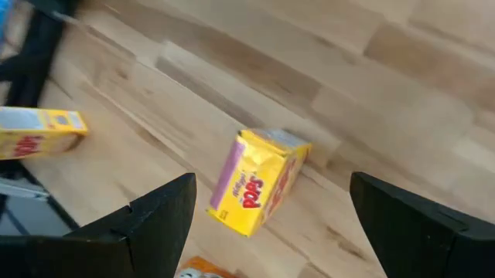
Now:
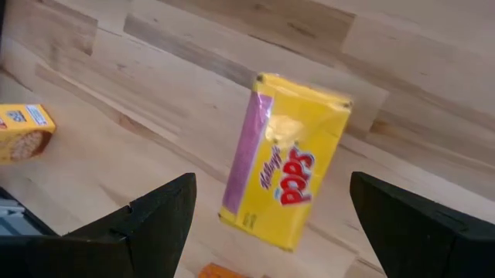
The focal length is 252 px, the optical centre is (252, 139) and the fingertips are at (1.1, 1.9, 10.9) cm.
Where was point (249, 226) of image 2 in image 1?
[223, 218]
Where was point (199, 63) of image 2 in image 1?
[208, 99]
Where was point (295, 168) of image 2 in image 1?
[252, 187]
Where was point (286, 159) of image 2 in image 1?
[248, 181]
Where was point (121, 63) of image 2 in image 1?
[149, 90]
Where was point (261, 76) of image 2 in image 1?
[241, 132]
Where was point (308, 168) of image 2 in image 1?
[260, 188]
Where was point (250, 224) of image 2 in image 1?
[223, 217]
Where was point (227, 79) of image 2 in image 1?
[225, 114]
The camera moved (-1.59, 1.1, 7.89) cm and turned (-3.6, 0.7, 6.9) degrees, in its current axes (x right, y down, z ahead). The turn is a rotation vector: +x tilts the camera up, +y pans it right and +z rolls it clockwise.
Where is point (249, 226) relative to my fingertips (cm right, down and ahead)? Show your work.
Same point in image 1: (223, 218)
Lens distortion: small
With the camera's turn undone = (223, 218) rotated by (3.6, -0.7, -6.9) degrees = (229, 204)
Parallax in y = 204 - 226 = -22 px
Pixels from centre = 204 - 139 = 65 px
Depth = (focal length · move down - pixels from centre · move ahead) / parallax = (252 · 1.1 - 65 · 7.89) / (-22) = (277.2 - 512.85) / (-22) = -235.65 / (-22) = 10.7 cm
Right of the camera = (x - centre x) · depth / focal length = (249 - 252) · 10.7 / 252 = -0.1 cm
Down from the camera = (y - centre y) · depth / focal length = (226 - 139) · 10.7 / 252 = 3.7 cm
Offset = (right, down, depth) - fingertips = (-0.1, 3.7, 10.7) - (1.1, 1.9, 10.9) = (-1.2, 1.8, -0.2) cm
Is that point where the fingertips would close? maybe
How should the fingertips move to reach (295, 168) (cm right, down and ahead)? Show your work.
Same point in image 1: (252, 187)
Lens distortion: small
With the camera's turn undone = (252, 187) rotated by (3.6, -0.7, -6.9) degrees = (254, 171)
Parallax in x = 254 - 295 = -41 px
Pixels from centre = 254 - 252 = 2 px
Depth = (focal length · move right - pixels from centre · move ahead) / parallax = (252 · (-1.59) - 2 · 7.89) / (-41) = (-400.68 - 15.78) / (-41) = -416.46 / (-41) = 10.2 cm
Right of the camera = (x - centre x) · depth / focal length = (295 - 252) · 10.2 / 252 = 1.7 cm
Down from the camera = (y - centre y) · depth / focal length = (168 - 139) · 10.2 / 252 = 1.2 cm
Offset = (right, down, depth) - fingertips = (1.7, 1.2, 10.2) - (1.1, 1.9, 10.9) = (0.6, -0.7, -0.7) cm
Is that point where the fingertips would close? yes
